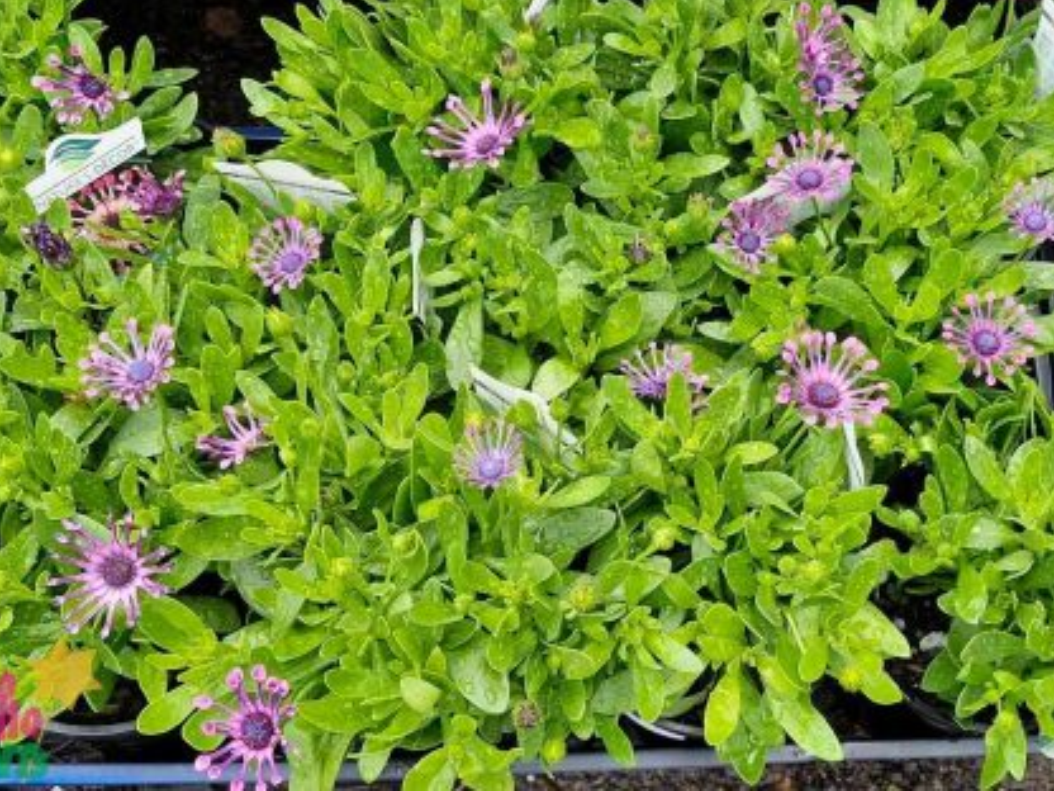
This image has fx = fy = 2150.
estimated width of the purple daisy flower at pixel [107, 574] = 0.054 metres
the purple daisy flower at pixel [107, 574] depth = 0.963 metres
